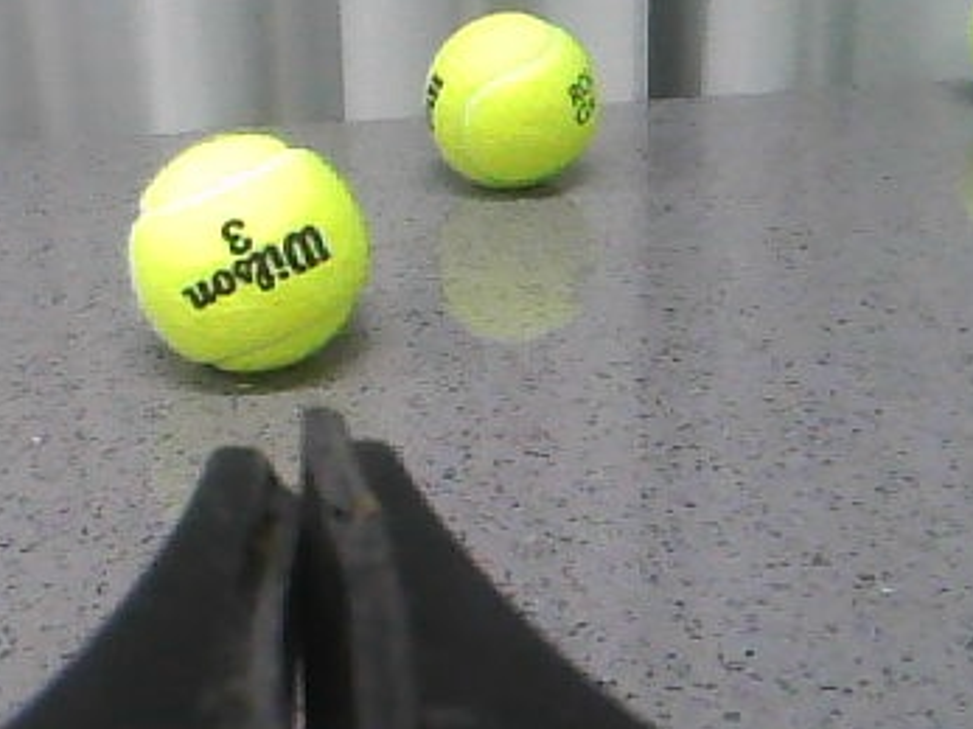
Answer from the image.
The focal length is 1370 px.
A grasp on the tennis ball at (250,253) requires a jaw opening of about 6.6 centimeters.
